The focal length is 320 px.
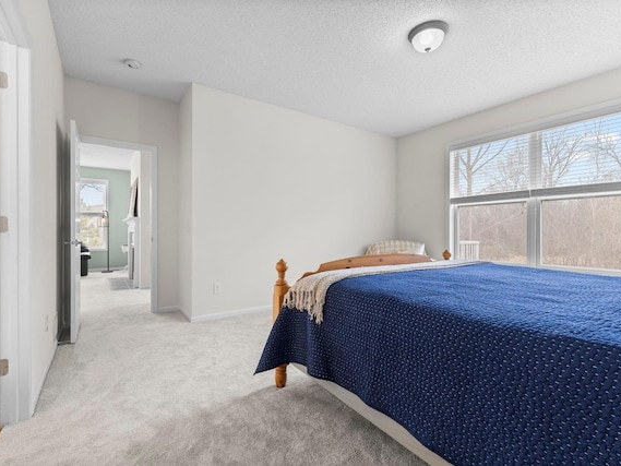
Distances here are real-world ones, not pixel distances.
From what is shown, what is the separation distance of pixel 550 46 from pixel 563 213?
65.5 inches

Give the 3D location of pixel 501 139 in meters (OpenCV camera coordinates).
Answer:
(2.23, -1.10, 3.75)

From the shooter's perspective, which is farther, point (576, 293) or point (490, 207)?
point (490, 207)

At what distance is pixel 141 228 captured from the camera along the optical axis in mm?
5140

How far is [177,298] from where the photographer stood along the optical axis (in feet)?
12.7

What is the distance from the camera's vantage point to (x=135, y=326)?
3.19 metres

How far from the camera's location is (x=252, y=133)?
3.69m

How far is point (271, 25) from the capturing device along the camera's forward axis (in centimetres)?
238

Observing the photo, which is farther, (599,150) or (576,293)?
(599,150)

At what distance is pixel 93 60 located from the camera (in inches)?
115

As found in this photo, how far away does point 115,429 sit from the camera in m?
1.56

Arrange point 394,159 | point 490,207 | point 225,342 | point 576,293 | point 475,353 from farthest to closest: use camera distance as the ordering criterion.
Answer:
point 394,159 > point 490,207 > point 225,342 > point 576,293 > point 475,353

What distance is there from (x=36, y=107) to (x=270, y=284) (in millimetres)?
2613

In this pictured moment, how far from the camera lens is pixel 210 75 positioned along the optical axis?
3.15 metres

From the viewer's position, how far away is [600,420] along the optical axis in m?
0.73

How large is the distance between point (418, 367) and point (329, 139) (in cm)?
365

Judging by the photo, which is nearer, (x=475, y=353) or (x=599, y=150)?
(x=475, y=353)

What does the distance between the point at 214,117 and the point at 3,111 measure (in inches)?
78.5

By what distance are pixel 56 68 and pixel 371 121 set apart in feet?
11.1

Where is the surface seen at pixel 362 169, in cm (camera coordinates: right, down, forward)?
(77, -93, 471)

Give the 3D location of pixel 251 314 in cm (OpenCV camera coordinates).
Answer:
(-67, 92, 363)

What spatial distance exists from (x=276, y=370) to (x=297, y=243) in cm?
221

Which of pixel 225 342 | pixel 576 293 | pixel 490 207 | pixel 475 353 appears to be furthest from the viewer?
pixel 490 207
